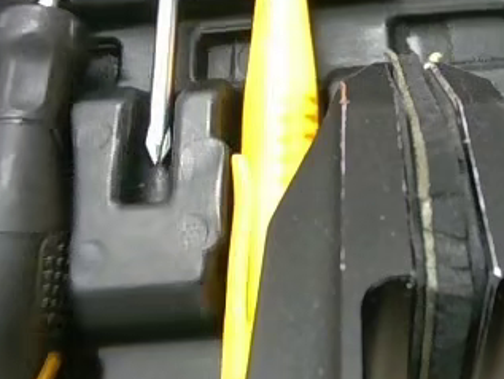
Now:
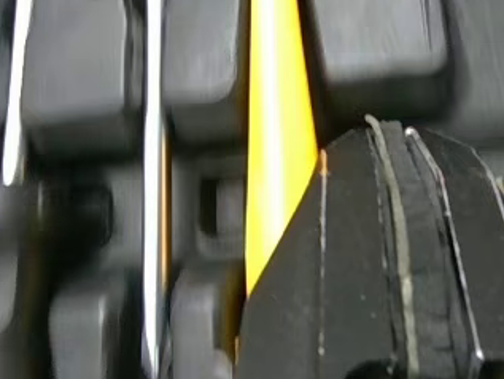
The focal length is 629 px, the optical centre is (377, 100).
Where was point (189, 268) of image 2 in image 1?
[191, 86]
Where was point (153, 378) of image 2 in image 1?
[155, 158]
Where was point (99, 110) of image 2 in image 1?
out of view
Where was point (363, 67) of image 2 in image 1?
out of view
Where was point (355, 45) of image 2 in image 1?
out of view
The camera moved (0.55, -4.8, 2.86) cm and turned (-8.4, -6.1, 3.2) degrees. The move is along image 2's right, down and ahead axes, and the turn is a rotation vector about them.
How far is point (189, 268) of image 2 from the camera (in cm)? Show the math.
Same point in image 1: (191, 86)
Lens distortion: small
With the camera's turn undone = (191, 86) rotated by (8.4, 6.1, -3.2) degrees = (257, 3)
Parallax in y = 3 - 268 = -265 px
Pixels from centre = 3 - 100 = -97 px
Depth = (focal length * move down - pixels from centre * move ahead) / parallax = (629 * (-4.8) - (-97) * 2.86) / (-265) = (-3019.2 - (-277.42)) / (-265) = -2741.78 / (-265) = 10.3 cm
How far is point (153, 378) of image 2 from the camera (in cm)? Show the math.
Same point in image 1: (155, 158)
Lens distortion: small
With the camera's turn undone = (155, 158) rotated by (8.4, 6.1, -3.2) degrees = (230, 75)
Parallax in y = 75 - 378 = -303 px
Pixels from centre = 75 - 100 = -25 px
Depth = (focal length * move down - pixels from centre * move ahead) / parallax = (629 * (-4.8) - (-25) * 2.86) / (-303) = (-3019.2 - (-71.5)) / (-303) = -2947.7 / (-303) = 9.7 cm
